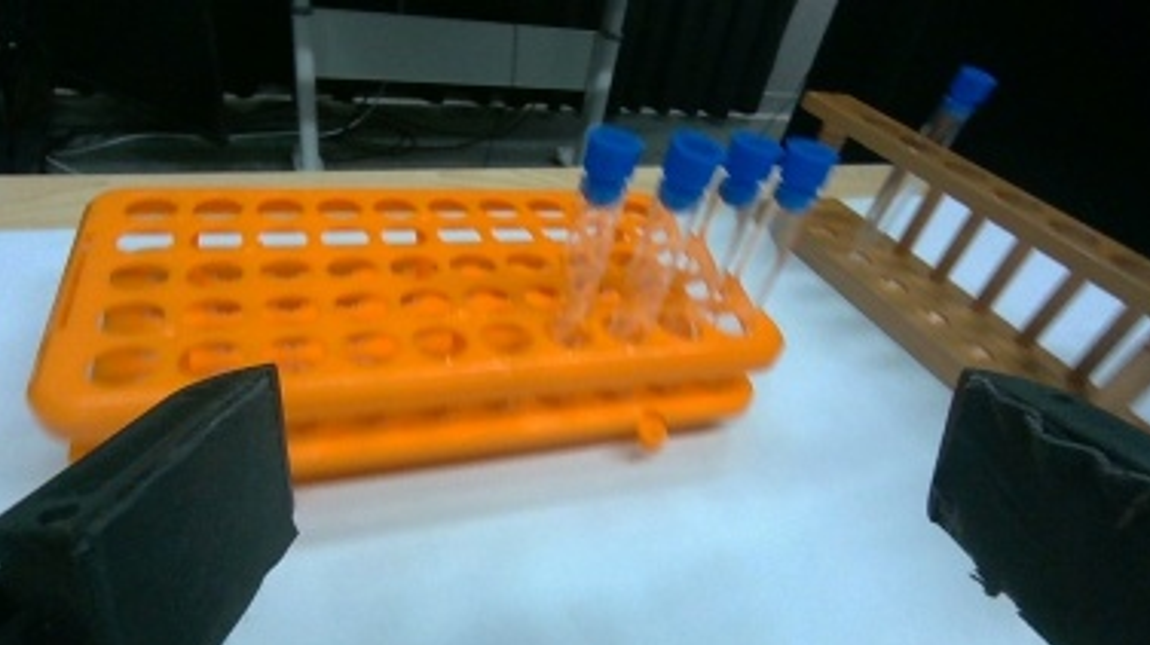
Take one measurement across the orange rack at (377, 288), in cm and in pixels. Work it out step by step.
Physical size ≈ 24.1 cm
Edges: (44, 334), (778, 334)
Size in pixels = 778 - 44 = 734 px
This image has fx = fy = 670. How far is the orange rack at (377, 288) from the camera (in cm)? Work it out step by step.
Depth = focal length · physical size / size in pixels = 670 · 24.1 / 734 = 22.0 cm
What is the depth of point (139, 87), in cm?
152.1
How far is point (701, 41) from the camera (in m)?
2.348
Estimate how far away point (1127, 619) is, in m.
0.062
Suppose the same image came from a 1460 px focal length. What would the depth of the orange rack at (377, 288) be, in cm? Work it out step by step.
Depth = focal length · physical size / size in pixels = 1460 · 24.1 / 734 = 47.9 cm
